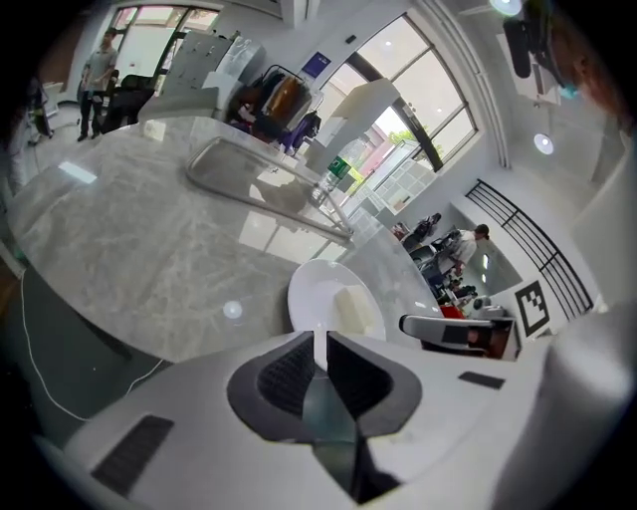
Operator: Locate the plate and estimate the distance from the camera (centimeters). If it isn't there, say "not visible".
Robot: (311, 290), 16.8 cm
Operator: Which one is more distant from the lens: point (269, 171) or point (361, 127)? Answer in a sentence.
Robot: In terms of distance to the camera, between point (269, 171) and point (361, 127) the larger belongs to point (361, 127).
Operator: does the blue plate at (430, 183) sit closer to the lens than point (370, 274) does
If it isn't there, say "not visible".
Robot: not visible
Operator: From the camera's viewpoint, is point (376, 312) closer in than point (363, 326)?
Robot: no
